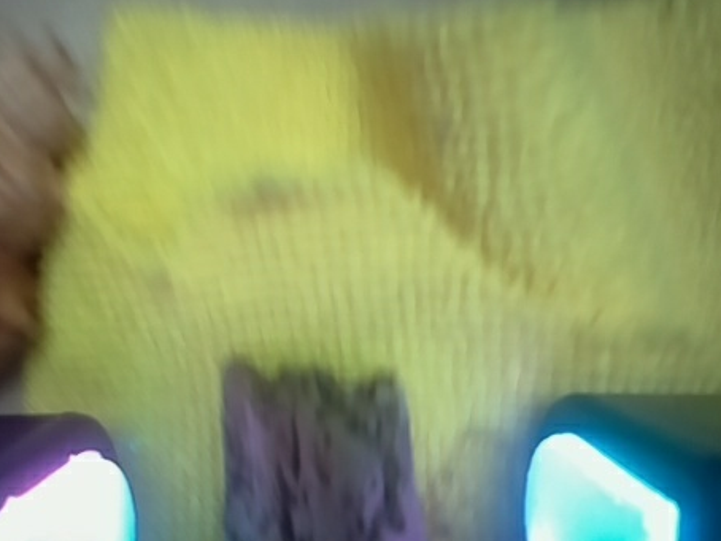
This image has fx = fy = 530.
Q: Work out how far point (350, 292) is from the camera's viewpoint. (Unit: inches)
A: The camera is 2.5 inches from point (350, 292).
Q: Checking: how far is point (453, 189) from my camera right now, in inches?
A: About 2.4 inches from the camera.
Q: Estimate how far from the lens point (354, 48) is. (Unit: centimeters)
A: Approximately 7.3 centimeters.
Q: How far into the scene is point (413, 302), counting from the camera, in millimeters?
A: Approximately 63 millimeters.
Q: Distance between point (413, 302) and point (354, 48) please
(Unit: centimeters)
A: Close to 3.7 centimeters.
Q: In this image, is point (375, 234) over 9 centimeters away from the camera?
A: nope
